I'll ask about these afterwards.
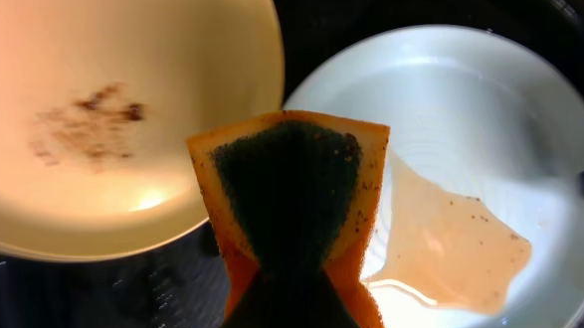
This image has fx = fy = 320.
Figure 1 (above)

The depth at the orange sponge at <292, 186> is 8.2 centimetres.
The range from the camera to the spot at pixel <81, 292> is 18.1 centimetres.
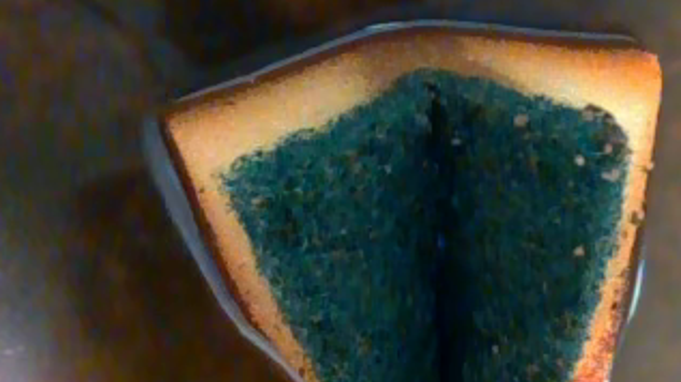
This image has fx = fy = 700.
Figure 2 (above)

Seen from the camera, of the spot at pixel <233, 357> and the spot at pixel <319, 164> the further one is the spot at pixel <233, 357>.
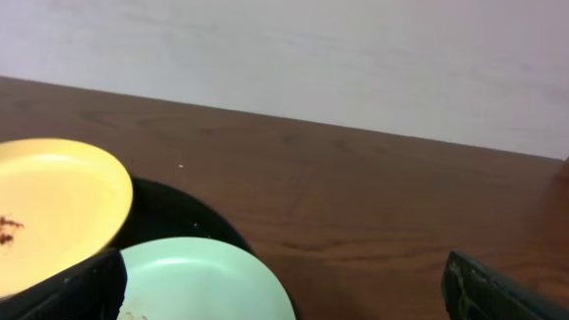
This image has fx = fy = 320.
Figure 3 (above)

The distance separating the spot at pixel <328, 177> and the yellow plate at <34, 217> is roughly 34.0 centimetres.
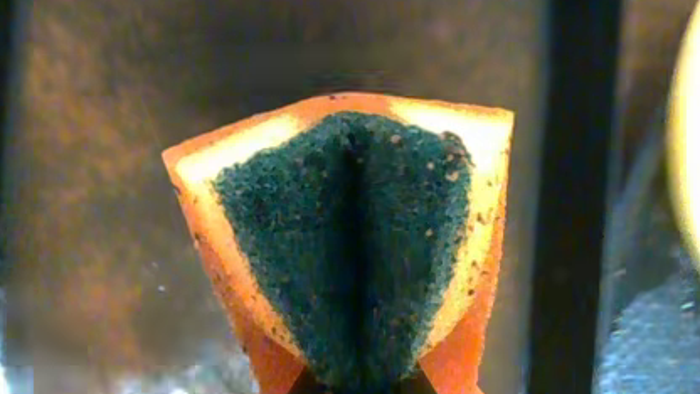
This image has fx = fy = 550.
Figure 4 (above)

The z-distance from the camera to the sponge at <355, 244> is 8.1 centimetres.
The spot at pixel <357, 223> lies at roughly 8.1 centimetres from the camera.
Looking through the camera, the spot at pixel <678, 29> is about 19.9 centimetres away.
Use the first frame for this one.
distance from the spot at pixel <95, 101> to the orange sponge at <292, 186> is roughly 13.2 centimetres
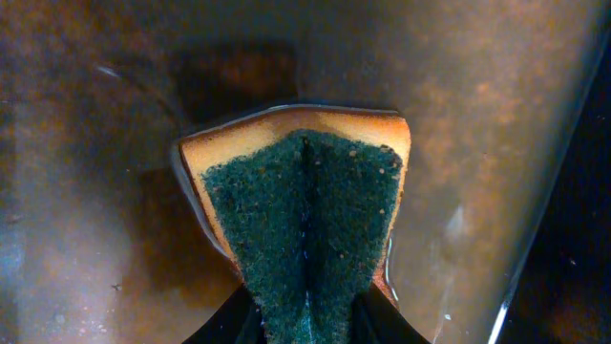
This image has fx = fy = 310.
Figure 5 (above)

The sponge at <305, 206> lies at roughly 7.6 centimetres from the camera.
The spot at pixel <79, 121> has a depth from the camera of 7.7 centimetres.
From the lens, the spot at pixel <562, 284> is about 11.5 centimetres away.
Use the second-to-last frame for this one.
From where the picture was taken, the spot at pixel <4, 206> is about 17.6 centimetres away.
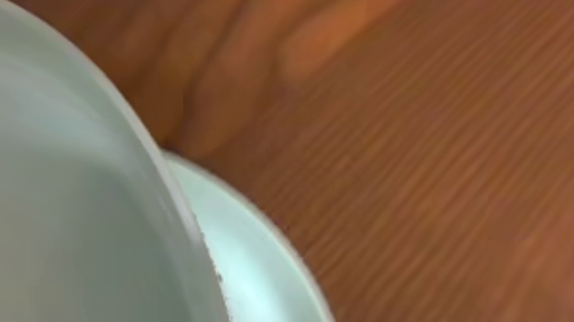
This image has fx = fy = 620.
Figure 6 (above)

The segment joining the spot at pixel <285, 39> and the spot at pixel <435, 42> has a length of 6.4 centimetres.
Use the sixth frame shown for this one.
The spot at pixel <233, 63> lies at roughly 24.7 centimetres from the camera.
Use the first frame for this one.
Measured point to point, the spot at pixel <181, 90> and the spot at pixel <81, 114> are 5.1 centimetres apart.
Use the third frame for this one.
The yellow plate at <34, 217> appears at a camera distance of 29.3 centimetres.
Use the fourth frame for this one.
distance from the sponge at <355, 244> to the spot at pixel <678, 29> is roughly 18.4 centimetres
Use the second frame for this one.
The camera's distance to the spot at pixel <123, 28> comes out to 8.7 centimetres.
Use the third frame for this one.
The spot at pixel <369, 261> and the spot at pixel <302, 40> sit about 38.3 centimetres from each other.
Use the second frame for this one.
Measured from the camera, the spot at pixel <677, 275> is 10.0 centimetres away.
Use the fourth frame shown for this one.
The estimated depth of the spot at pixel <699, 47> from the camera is 15.9 centimetres.
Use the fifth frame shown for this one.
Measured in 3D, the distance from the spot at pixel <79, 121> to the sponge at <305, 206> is 6.1 centimetres.
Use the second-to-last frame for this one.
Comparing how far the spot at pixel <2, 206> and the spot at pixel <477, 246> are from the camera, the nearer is the spot at pixel <2, 206>.
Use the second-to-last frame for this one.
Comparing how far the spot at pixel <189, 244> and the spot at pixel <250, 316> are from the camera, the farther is the spot at pixel <189, 244>.
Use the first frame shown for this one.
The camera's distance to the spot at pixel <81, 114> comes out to 16.0 centimetres.
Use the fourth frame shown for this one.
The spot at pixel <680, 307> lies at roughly 20.0 centimetres from the camera.
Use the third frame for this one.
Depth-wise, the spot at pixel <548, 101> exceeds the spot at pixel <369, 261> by 26.1 centimetres.
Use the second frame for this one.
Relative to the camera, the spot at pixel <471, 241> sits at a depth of 7.5 centimetres.
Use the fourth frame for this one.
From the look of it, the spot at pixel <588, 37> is 16.8 centimetres from the camera.
